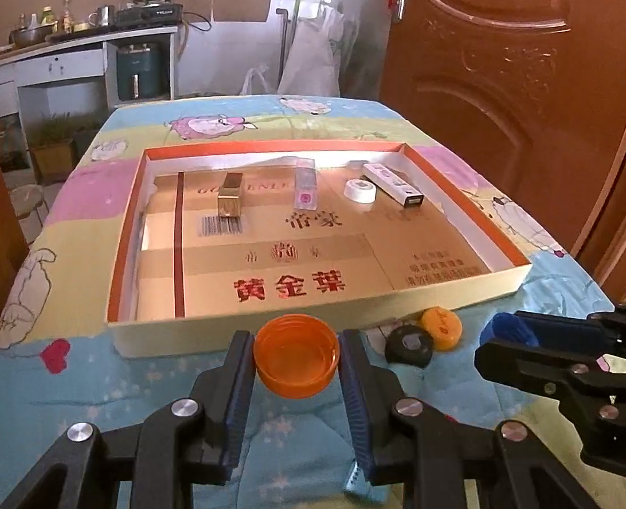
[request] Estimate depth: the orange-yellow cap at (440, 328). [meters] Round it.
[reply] About 0.21 m
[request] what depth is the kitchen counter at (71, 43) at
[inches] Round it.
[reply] About 42 in
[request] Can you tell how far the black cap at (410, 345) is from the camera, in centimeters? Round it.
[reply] About 20 cm
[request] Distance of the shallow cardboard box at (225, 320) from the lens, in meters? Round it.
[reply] About 0.18 m
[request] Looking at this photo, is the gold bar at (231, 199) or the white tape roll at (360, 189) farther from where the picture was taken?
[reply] The white tape roll
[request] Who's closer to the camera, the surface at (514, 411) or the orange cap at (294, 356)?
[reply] The orange cap at (294, 356)
